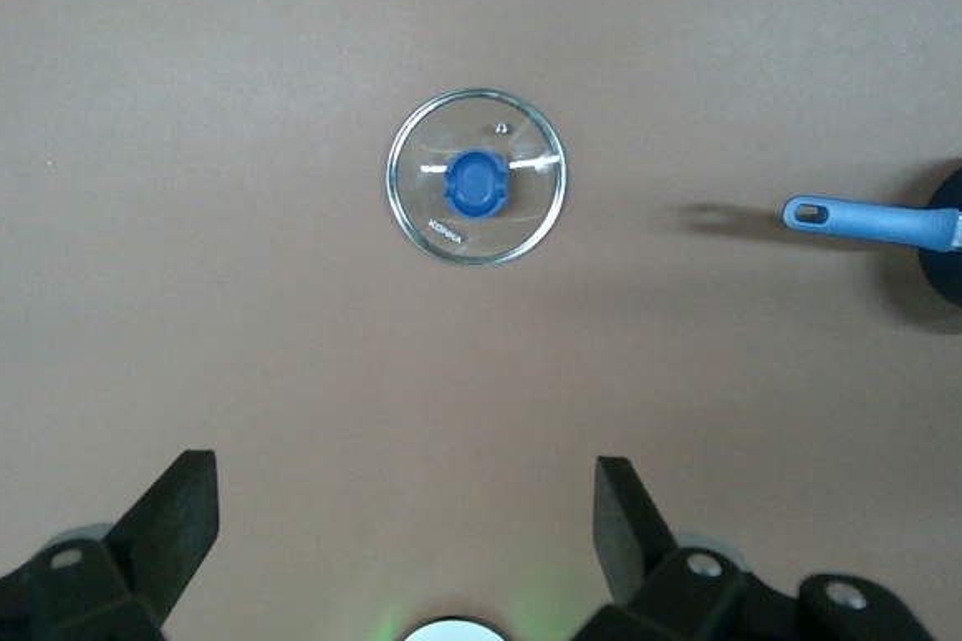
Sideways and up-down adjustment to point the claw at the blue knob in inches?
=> 1.4 to the right, then 3.6 up
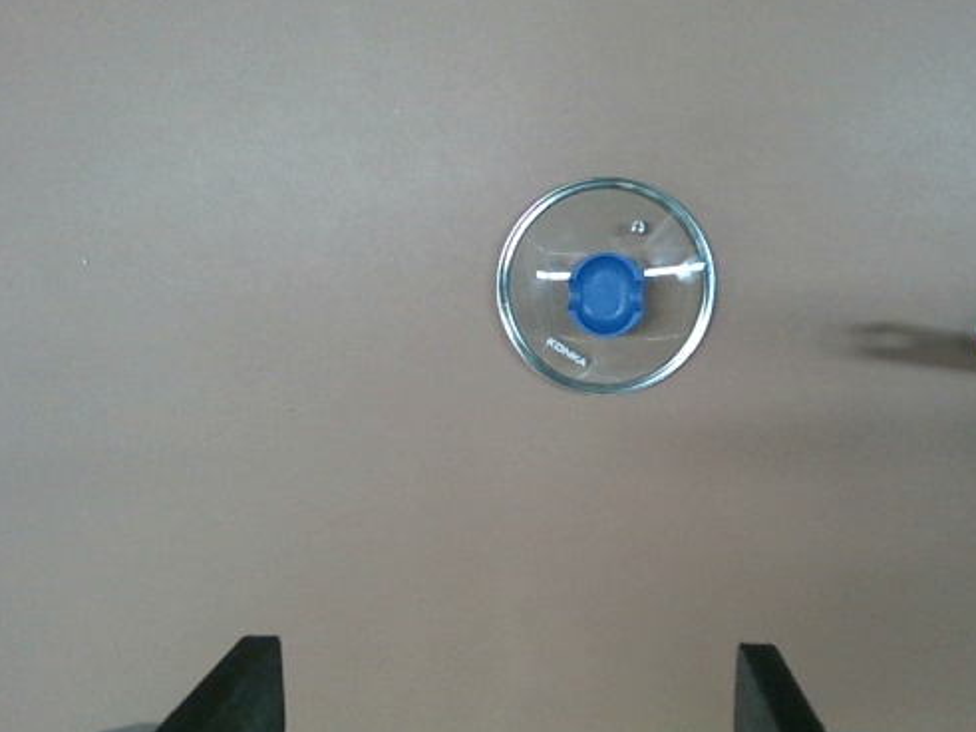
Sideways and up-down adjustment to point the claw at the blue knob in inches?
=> 1.8 to the right, then 4.3 up
